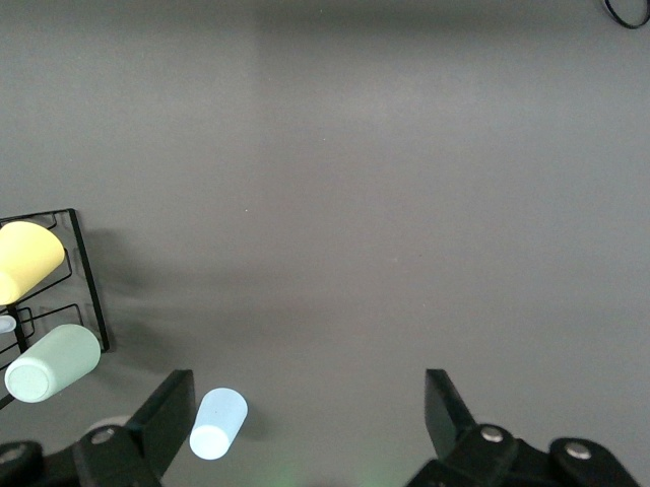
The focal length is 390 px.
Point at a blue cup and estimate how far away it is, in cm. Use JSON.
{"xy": [218, 424], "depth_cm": 56.0}
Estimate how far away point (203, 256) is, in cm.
58.6
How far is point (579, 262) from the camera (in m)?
0.590
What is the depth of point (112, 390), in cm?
63.7
